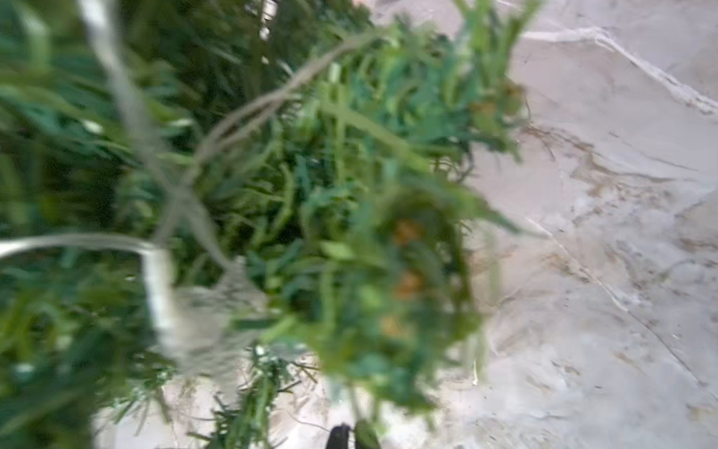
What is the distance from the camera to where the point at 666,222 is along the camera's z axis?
0.784 feet

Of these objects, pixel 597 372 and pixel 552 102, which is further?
pixel 552 102

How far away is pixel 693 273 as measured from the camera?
0.222 metres

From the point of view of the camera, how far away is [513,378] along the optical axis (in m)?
0.238

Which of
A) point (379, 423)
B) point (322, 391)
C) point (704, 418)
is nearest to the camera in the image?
point (704, 418)

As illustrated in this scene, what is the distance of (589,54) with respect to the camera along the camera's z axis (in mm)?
312

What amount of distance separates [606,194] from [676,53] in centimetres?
12.2

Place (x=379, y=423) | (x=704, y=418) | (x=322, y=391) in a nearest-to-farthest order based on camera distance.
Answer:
(x=704, y=418) → (x=379, y=423) → (x=322, y=391)

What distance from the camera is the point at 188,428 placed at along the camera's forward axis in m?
0.330

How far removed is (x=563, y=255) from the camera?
0.841ft

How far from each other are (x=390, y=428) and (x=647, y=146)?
0.272 m

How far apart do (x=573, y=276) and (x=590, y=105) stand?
0.137 meters

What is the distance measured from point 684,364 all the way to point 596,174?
0.130 metres

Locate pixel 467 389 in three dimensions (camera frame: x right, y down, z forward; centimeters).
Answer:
(7.8, 11.2, 24.7)

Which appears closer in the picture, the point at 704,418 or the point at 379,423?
the point at 704,418

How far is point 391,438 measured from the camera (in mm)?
254

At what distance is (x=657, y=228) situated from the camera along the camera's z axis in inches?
9.42

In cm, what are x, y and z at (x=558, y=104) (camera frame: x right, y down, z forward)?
(16.9, -9.4, 30.5)

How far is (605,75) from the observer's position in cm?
29.8

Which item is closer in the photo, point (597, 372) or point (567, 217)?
point (597, 372)

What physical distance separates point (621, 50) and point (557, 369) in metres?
0.249

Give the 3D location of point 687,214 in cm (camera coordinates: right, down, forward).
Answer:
(21.7, -0.6, 23.6)

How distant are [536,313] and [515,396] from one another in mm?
56
